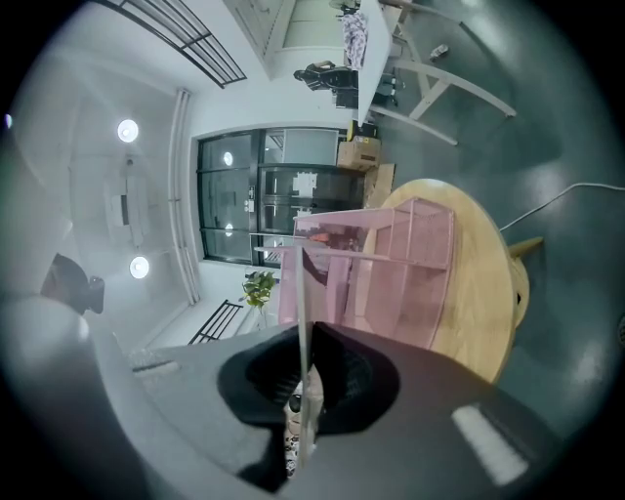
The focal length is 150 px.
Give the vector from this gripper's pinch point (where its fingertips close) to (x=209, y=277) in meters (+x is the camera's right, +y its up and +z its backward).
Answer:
(-3.144, -0.768, -3.756)

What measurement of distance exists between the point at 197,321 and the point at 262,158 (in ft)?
14.961

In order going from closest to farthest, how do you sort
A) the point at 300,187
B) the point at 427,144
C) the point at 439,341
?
1. the point at 439,341
2. the point at 427,144
3. the point at 300,187

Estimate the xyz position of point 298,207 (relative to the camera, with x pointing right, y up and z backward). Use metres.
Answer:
(-0.367, 1.019, -3.379)

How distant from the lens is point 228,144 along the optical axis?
3.012m

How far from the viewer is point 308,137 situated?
2854mm

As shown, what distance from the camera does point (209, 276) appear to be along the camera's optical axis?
3858 millimetres

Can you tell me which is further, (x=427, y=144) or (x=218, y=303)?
(x=218, y=303)

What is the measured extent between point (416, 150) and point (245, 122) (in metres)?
3.506

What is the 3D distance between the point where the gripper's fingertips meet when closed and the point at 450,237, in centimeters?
24.5

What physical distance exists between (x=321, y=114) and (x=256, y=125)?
148.4 cm

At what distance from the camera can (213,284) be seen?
3933 millimetres

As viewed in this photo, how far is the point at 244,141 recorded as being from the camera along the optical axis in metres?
2.975

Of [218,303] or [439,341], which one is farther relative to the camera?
[218,303]

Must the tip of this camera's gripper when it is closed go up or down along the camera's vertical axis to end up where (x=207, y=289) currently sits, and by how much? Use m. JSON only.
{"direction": "down", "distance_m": 1.185}

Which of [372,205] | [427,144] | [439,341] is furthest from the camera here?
[372,205]

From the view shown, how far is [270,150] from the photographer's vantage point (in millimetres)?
3028

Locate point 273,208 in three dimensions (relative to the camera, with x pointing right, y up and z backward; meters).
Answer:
(-0.969, 1.024, -3.427)

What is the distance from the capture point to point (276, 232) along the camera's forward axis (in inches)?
141.66

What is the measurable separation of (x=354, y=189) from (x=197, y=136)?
431.0 centimetres

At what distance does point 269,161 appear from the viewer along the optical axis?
10.176 ft

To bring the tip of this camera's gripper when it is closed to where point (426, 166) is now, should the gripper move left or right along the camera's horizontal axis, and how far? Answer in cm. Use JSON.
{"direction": "right", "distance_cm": 100.7}

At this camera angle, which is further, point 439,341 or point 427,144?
point 427,144

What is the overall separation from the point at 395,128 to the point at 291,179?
7.636ft

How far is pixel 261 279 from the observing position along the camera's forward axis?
33.0cm

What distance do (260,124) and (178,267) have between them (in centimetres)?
436.1

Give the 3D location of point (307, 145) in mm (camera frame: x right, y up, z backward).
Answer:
(-153, 2400, -2917)
